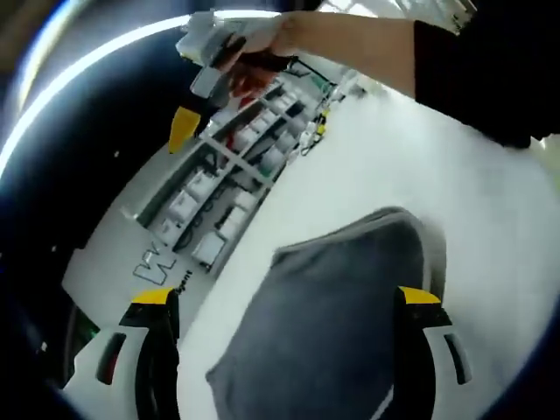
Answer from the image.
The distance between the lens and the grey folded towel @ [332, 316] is 17.1 centimeters.
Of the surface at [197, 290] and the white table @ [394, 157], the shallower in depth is the white table @ [394, 157].
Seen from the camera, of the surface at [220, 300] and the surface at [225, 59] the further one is the surface at [220, 300].
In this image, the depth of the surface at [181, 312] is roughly 198.2 centimeters.
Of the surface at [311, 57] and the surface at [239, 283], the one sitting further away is the surface at [311, 57].
